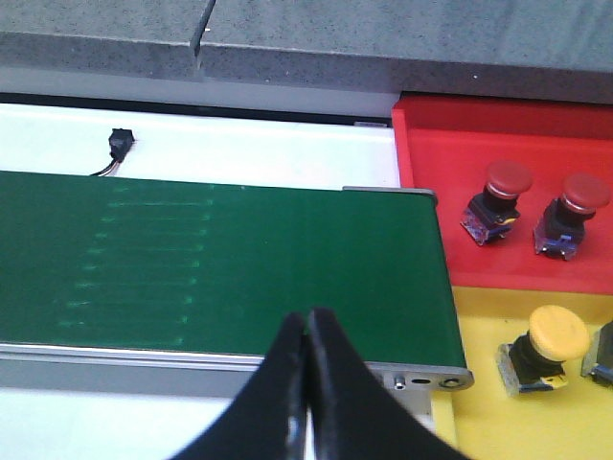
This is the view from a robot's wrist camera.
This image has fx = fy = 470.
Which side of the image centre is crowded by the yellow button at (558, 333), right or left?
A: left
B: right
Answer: B
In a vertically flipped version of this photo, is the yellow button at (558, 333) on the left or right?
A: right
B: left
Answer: A
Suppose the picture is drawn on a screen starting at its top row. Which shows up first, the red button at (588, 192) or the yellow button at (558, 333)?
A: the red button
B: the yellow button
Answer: A
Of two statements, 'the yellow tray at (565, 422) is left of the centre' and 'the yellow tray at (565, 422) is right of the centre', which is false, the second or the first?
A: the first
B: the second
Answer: A
